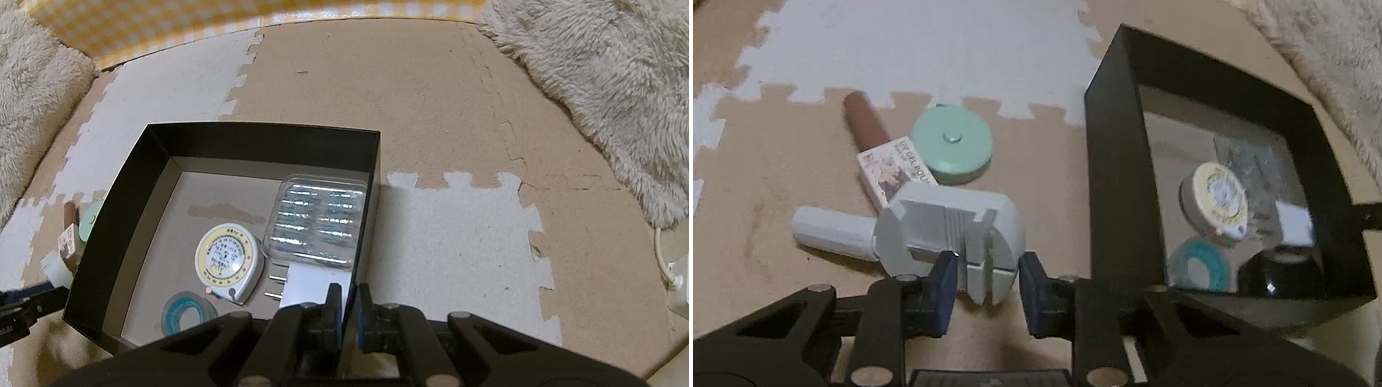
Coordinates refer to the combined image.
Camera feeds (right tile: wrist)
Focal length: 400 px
I need to know which is nearer the camera, the round mint-green tape measure at column 952, row 145 or the pale grey-green plastic casing at column 951, row 241.
The pale grey-green plastic casing.

Wider than 1 centimeter? I mean the brown cylindrical bottle at column 865, row 121. Reply YES or NO.
YES.

Looking at this photo, what's the depth of the brown cylindrical bottle at column 865, row 121?
21.9 centimeters.

What distance separates the tan foam floor mat at column 777, row 185 from the camera?
20.2 centimeters.

Any idea how far the brown cylindrical bottle at column 865, row 121 is from the pale grey-green plastic casing at column 951, row 241?
10.4 centimeters.

